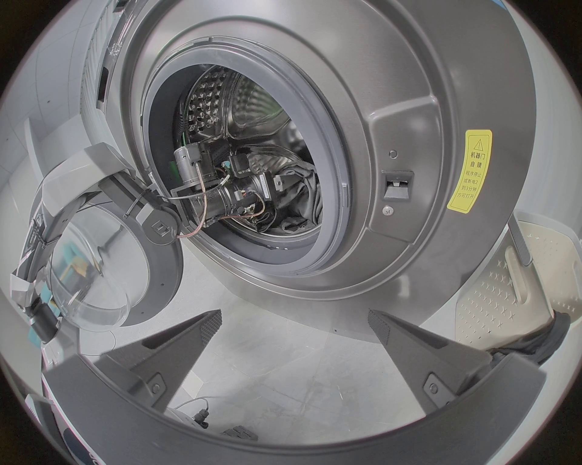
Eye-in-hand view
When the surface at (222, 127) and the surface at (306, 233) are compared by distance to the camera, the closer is the surface at (306, 233).
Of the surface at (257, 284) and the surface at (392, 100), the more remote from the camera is the surface at (257, 284).
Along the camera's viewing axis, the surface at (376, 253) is 13.8cm out.
